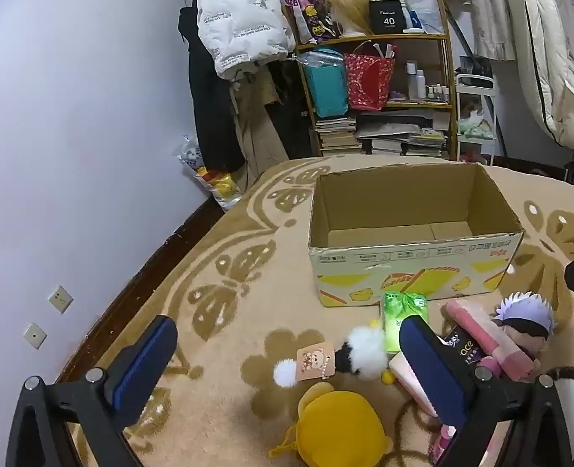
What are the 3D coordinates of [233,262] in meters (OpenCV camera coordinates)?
(-0.093, 0.051, 0.453)

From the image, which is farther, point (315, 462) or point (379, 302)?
point (379, 302)

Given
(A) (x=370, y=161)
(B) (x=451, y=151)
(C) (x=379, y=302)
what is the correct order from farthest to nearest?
(B) (x=451, y=151) → (A) (x=370, y=161) → (C) (x=379, y=302)

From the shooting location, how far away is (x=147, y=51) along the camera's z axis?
900mm

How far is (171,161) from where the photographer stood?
1.180 m

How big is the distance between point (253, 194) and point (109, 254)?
0.782m

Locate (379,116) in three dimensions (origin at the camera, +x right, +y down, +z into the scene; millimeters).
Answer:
(448, -570, 1143)

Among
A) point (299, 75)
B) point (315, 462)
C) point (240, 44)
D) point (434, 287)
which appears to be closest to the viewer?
point (315, 462)

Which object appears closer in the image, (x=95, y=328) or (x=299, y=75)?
(x=95, y=328)

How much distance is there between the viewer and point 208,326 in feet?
1.169

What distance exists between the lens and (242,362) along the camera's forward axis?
292 mm

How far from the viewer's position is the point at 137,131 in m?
0.983

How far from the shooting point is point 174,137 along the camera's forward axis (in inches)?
45.66

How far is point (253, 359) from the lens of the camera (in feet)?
0.964

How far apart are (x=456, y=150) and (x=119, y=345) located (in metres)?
1.390

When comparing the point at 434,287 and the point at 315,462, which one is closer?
the point at 315,462

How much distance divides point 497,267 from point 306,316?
9.94 inches

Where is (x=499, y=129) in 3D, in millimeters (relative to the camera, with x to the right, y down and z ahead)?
(1176, -586, 1018)

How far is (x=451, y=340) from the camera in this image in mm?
230

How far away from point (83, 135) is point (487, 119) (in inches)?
72.44

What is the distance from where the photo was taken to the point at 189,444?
0.210 m

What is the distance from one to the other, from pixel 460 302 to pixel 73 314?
1.255 meters

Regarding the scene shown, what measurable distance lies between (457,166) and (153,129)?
1206 millimetres
